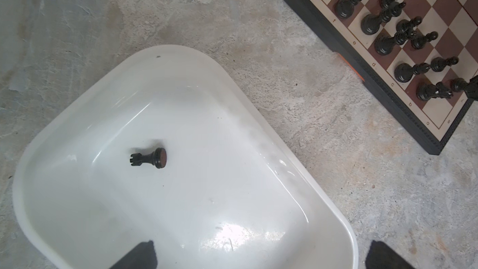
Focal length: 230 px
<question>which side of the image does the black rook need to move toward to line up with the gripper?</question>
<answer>right</answer>
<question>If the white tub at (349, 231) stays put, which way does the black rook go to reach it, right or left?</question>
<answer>right</answer>
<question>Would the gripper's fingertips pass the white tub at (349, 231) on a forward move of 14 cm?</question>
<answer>yep</answer>
